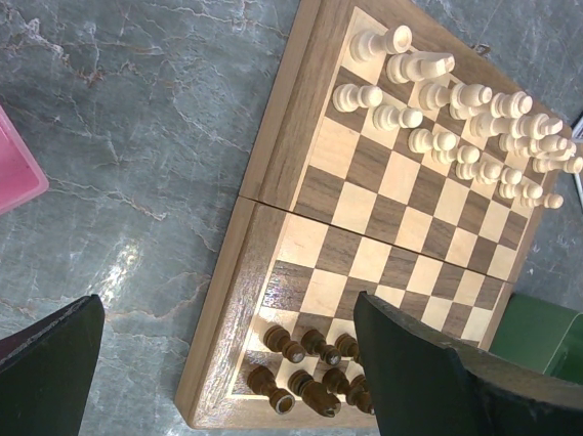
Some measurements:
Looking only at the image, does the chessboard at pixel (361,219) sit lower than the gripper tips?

no

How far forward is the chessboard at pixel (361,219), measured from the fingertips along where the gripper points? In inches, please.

~4.6 in

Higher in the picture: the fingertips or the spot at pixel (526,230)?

the spot at pixel (526,230)

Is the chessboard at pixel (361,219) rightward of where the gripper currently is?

yes

